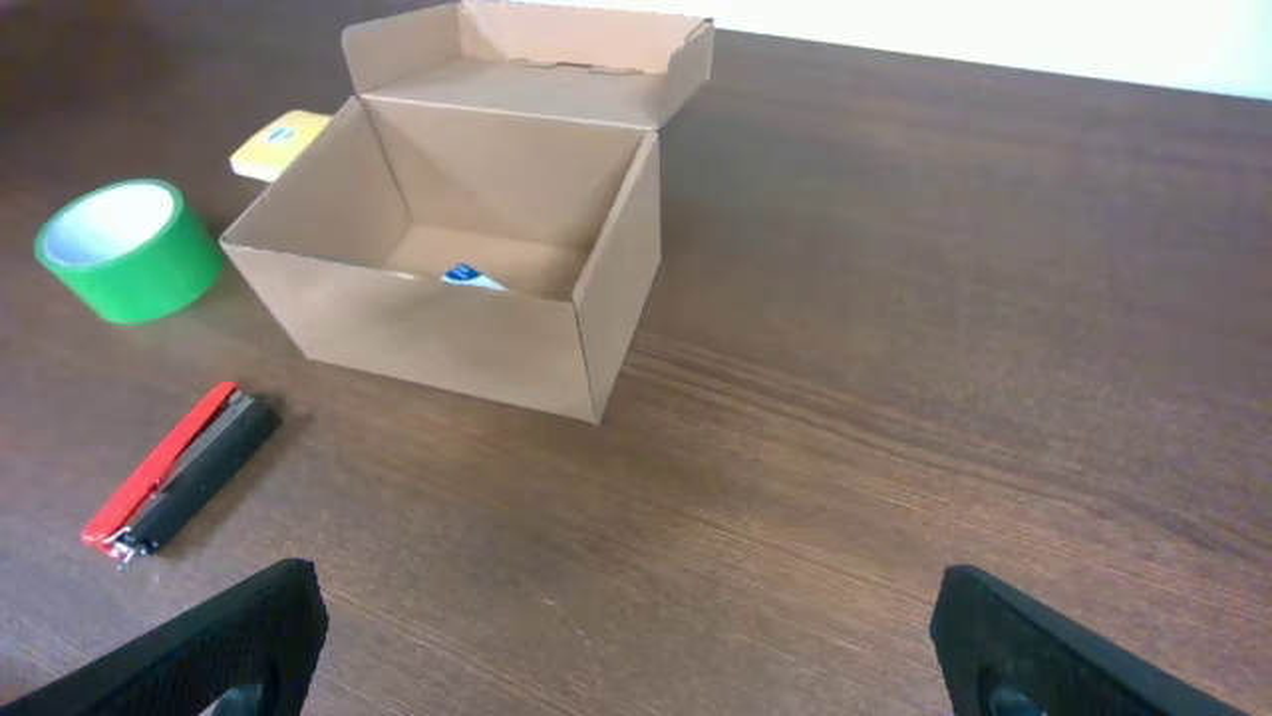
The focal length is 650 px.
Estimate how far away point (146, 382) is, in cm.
39.8
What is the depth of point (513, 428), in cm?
36.2
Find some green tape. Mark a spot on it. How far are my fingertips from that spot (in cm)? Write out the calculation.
Where the fingertips would meet: at (628, 592), depth ≈ 9.5 cm
Green tape: at (126, 265), depth ≈ 39.8 cm
Ahead = object depth − fingertip depth = 39.8 − 9.5 = 30.3 cm
Right of the fingertips ≈ -31.4 cm
Down from the fingertips ≈ -9.1 cm
Distance = √(ahead² + right² + down²) = √(30.3² + (-31.4)² + (-9.1)²) = 44.6 cm
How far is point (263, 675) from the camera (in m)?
0.081
